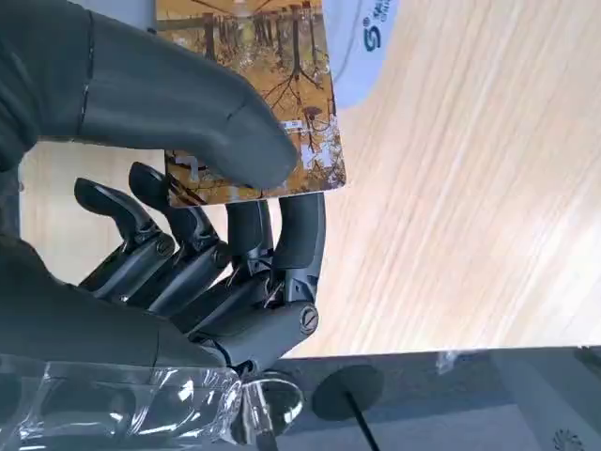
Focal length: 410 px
proximity winner the spot at pixel (355, 253) vs the spot at pixel (462, 279)	the spot at pixel (355, 253)
the spot at pixel (469, 387) z distance from camera	1.725 meters
further back: the spot at pixel (566, 432) or the spot at pixel (290, 389)	the spot at pixel (290, 389)
